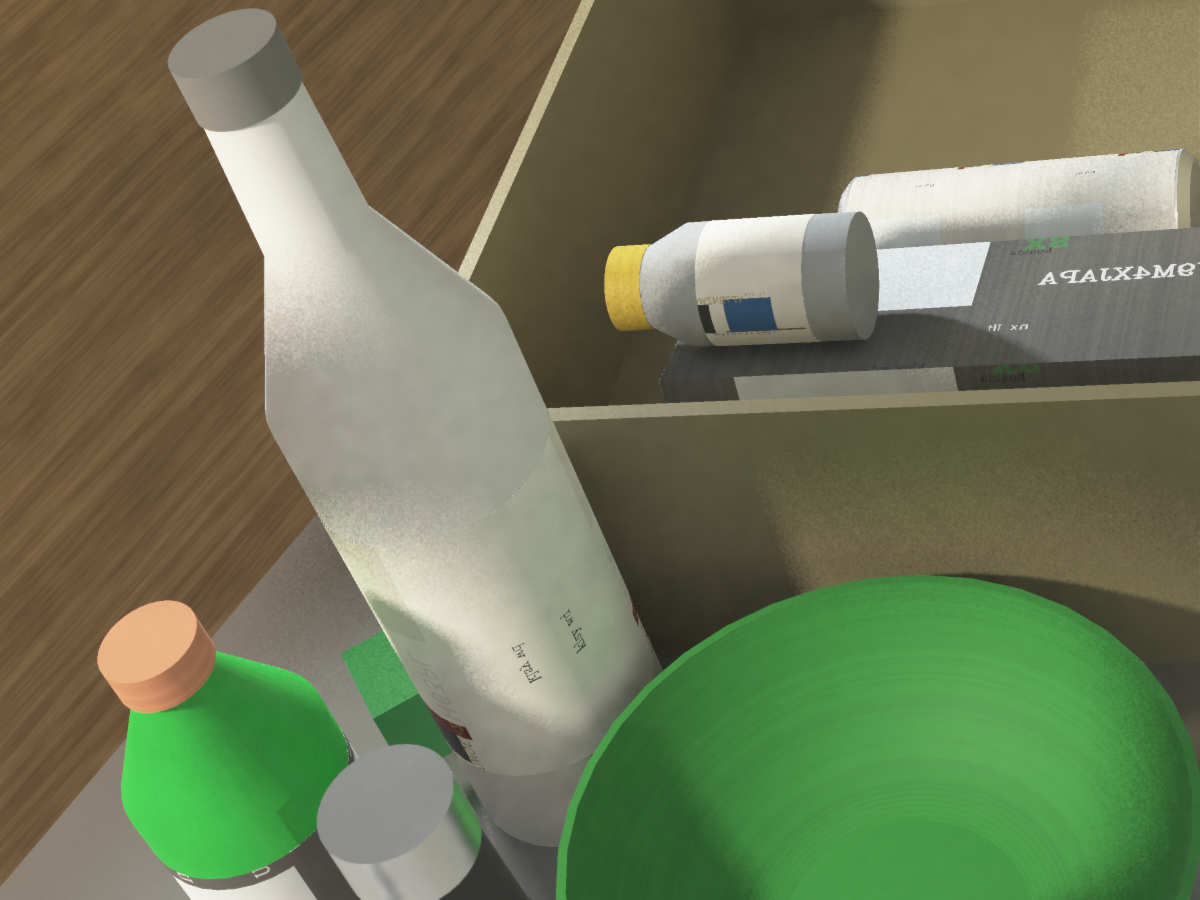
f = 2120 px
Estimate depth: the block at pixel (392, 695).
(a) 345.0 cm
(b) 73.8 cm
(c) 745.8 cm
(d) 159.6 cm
b
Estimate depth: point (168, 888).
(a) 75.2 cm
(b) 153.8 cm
a
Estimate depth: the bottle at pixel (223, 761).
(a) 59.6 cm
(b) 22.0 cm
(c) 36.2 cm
a
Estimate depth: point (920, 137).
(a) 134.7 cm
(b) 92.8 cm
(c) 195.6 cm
b
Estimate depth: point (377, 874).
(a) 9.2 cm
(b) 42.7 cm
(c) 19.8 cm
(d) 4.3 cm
b
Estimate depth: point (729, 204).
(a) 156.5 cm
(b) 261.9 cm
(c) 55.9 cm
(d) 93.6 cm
d
